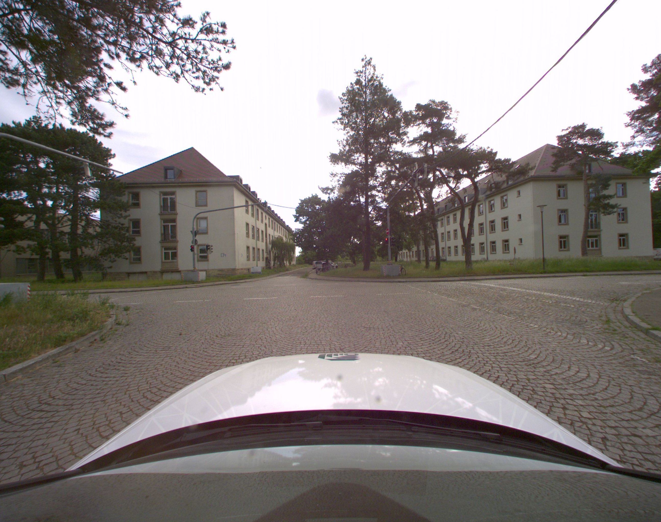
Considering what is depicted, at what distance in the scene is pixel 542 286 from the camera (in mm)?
12327

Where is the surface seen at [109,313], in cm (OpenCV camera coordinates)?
(-736, 172, 804)

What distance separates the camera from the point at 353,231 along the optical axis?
1017 inches

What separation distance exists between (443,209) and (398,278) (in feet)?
163

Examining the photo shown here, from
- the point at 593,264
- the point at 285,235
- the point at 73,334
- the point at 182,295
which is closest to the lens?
the point at 73,334

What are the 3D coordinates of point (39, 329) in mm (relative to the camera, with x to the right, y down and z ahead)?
(-6375, 1500, 5330)

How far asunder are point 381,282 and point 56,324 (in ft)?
50.9

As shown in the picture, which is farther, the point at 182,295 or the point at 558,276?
the point at 558,276

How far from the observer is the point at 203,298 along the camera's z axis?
39.1ft

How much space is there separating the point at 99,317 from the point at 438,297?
1114 centimetres

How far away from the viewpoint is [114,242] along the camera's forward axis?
1230 inches

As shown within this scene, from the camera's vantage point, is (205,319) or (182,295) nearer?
(205,319)

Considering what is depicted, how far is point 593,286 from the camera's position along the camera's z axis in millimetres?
11878

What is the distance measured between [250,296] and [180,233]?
84.1ft

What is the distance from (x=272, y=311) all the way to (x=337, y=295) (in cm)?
410

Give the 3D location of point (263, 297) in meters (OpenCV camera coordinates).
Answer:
(-3.25, 1.72, 11.26)

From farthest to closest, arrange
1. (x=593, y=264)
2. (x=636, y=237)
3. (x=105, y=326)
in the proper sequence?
(x=636, y=237), (x=593, y=264), (x=105, y=326)

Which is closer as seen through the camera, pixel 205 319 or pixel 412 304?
pixel 205 319

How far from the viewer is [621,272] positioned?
60.7ft

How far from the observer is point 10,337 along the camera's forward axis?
4.60 meters

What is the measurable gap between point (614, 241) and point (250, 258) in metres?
51.5

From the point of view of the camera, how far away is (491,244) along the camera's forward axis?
139 feet

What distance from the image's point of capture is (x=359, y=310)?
783 cm
